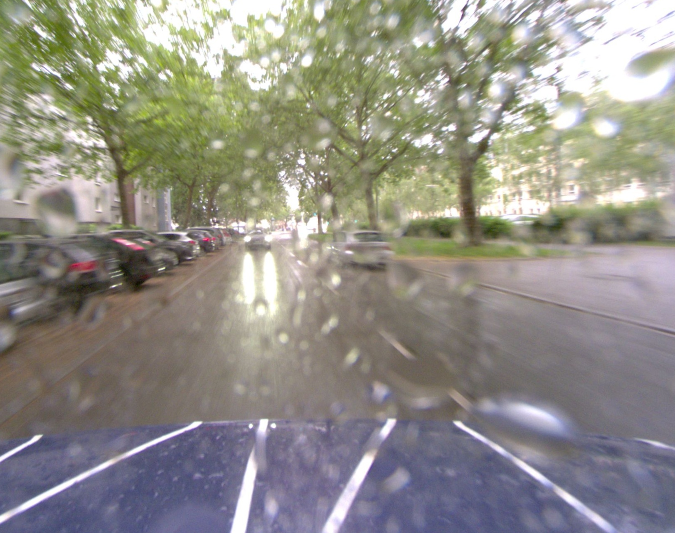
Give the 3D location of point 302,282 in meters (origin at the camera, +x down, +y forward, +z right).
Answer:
(0.43, 10.75, -1.08)

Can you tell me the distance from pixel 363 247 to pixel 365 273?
84cm

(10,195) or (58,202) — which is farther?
(58,202)

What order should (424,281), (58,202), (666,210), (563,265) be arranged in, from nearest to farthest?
(424,281) < (563,265) < (666,210) < (58,202)

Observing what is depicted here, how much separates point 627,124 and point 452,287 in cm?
2906

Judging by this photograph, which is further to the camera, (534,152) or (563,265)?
(534,152)

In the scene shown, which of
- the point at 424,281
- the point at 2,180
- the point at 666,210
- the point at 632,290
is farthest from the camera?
the point at 2,180

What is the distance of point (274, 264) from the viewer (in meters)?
16.5

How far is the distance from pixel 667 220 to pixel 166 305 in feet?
63.1

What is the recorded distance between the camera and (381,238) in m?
14.1

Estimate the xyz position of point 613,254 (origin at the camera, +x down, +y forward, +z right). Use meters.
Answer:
(-0.50, 14.13, 8.56)

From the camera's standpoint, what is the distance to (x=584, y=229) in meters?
19.0

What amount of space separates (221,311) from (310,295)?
2204 mm

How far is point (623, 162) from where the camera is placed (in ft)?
103

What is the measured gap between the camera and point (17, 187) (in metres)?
21.8

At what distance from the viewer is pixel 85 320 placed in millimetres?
6441

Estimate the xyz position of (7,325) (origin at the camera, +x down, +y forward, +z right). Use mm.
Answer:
(771, 4093, -4126)

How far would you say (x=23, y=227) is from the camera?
1983 centimetres

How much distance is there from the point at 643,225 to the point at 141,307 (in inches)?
765

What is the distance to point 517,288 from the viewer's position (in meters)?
9.85

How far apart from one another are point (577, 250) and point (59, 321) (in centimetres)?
1614

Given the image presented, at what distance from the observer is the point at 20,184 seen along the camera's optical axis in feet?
71.5

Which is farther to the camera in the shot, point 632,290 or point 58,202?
point 58,202
